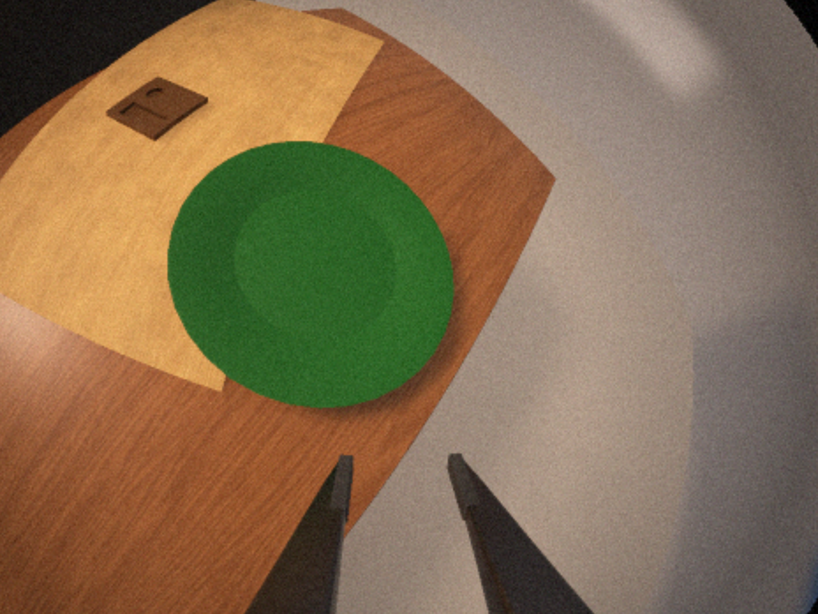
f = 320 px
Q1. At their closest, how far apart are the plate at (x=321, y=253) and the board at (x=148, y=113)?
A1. 10 centimetres

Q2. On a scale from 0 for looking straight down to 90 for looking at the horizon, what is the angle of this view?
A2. 35 degrees

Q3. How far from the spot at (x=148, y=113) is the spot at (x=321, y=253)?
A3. 28 centimetres

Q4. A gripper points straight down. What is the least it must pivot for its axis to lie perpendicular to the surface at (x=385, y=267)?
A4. 0 degrees

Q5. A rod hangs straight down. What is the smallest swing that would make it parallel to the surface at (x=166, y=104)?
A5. 87 degrees

